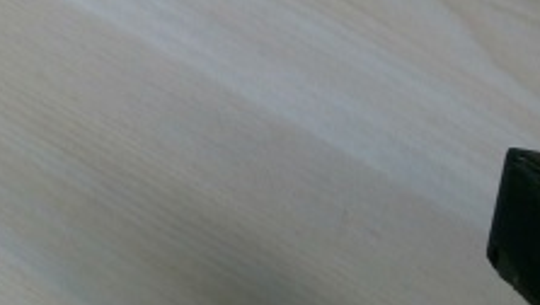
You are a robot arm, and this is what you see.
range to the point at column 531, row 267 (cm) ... 9.0
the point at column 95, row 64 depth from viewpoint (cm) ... 16.7
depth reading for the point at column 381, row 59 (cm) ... 18.2
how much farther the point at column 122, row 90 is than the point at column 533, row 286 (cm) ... 7.7
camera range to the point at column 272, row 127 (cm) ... 17.0
